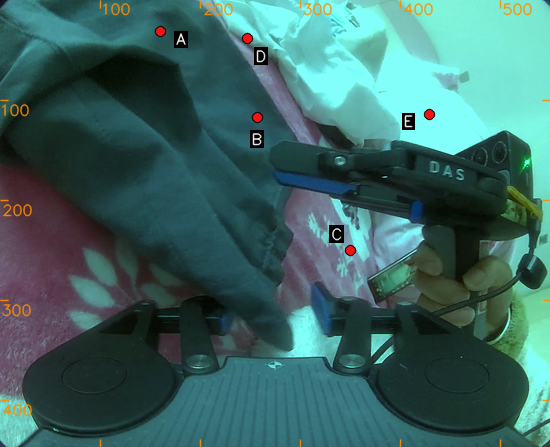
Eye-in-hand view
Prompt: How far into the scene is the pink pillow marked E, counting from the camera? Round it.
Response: about 63 cm

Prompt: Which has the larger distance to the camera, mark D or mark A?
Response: mark D

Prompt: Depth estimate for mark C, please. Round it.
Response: about 42 cm

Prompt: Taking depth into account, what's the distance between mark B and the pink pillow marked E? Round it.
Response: about 66 cm

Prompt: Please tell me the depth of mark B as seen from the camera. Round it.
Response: about 24 cm

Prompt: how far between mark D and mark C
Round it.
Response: about 38 cm

